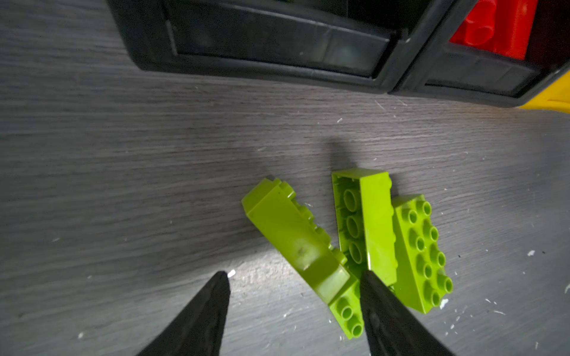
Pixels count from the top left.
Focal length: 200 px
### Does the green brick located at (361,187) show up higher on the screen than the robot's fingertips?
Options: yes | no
yes

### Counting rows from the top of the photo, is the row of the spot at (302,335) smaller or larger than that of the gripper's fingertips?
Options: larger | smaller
larger

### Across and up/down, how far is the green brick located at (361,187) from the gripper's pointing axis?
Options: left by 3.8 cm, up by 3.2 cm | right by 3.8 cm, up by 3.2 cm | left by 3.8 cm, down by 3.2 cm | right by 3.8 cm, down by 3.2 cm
right by 3.8 cm, up by 3.2 cm

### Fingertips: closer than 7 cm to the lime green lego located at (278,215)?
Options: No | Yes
Yes

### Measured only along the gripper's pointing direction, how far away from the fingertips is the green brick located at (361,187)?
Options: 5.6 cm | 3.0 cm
3.0 cm

